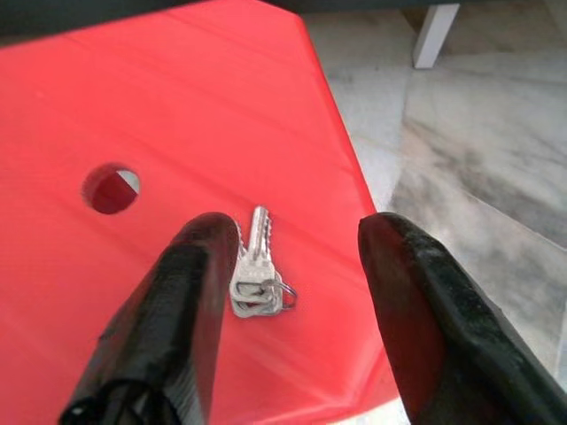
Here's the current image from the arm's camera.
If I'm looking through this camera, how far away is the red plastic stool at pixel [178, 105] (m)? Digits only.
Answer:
0.209
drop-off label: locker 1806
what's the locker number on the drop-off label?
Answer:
locker 1806
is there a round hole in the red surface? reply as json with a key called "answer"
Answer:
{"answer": "yes"}
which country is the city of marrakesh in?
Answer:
marrakesh is in morocco.
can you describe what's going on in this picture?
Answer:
a small bunch of silver keys on a ring sits on a red surface with a round hole in it. two dark gripper fingers reach in from the bottom, one on either side of the keys. a pale, marbled tile floor shows on the right.
